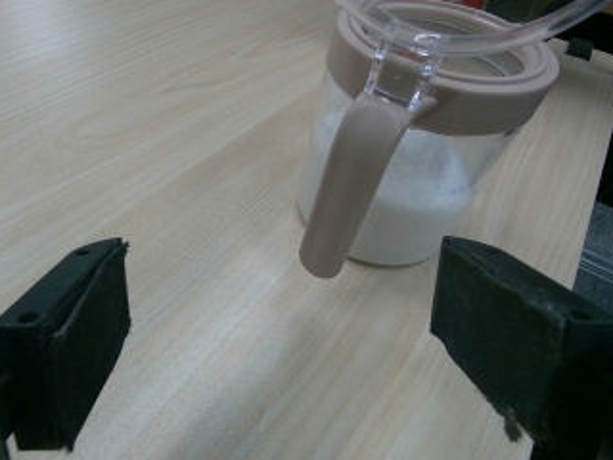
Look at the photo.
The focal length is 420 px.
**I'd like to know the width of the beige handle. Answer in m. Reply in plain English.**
The true width of the beige handle is 0.017 m.

